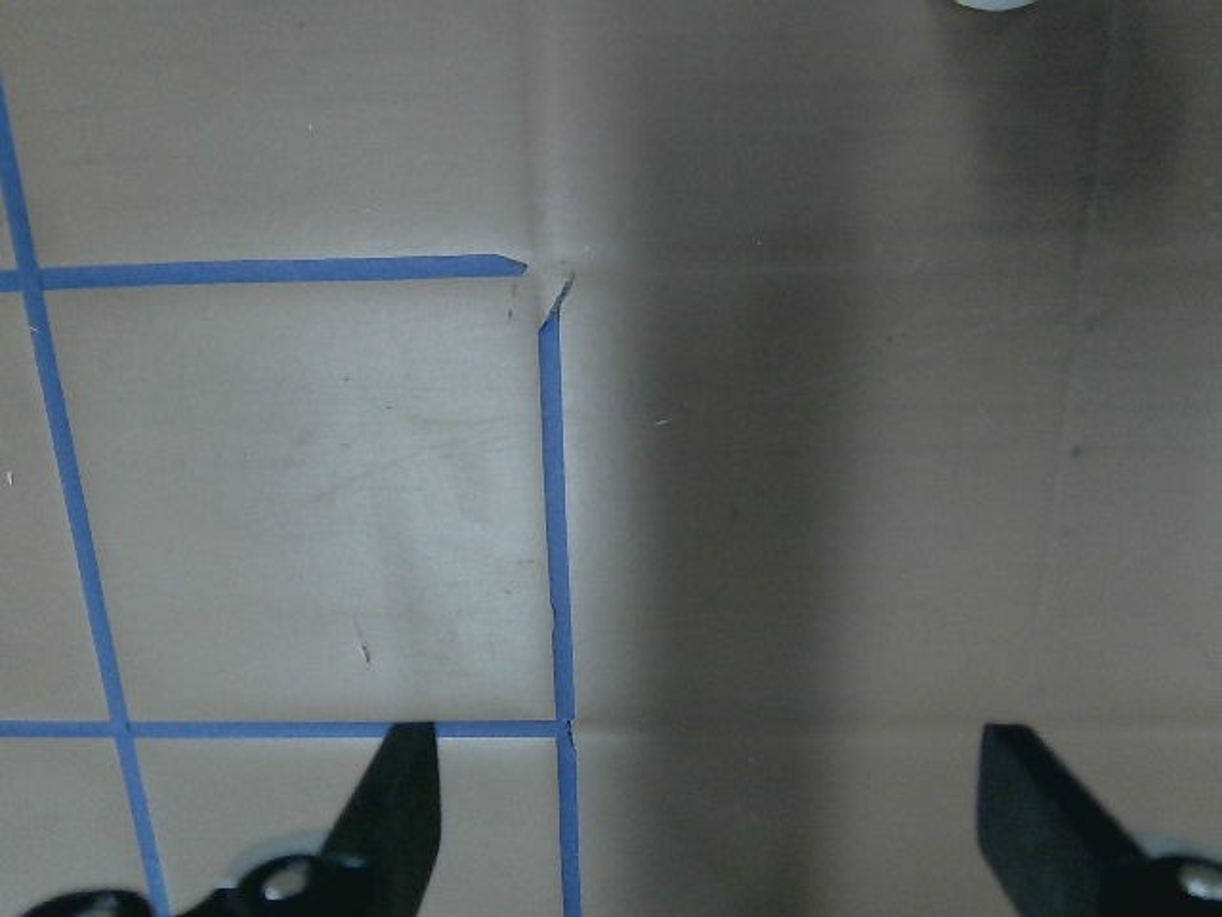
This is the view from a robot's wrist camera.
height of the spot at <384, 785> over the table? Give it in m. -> Its height is 0.307 meters.
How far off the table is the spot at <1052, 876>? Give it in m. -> Its height is 0.315 meters.
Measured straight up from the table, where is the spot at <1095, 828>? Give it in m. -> It's 0.316 meters up.
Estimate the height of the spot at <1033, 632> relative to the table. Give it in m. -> Its height is 0.000 meters.
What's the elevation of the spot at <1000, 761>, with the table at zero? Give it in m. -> It's 0.296 meters up.
